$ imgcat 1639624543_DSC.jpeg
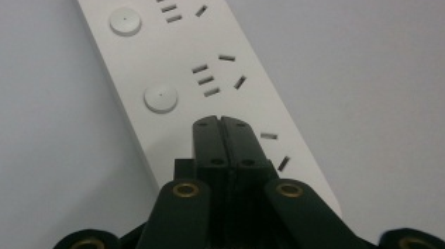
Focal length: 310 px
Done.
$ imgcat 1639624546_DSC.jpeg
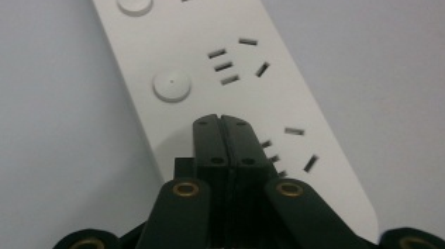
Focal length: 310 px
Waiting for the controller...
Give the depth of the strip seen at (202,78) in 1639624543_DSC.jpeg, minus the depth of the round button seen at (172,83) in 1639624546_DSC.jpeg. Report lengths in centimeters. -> 2.2 cm
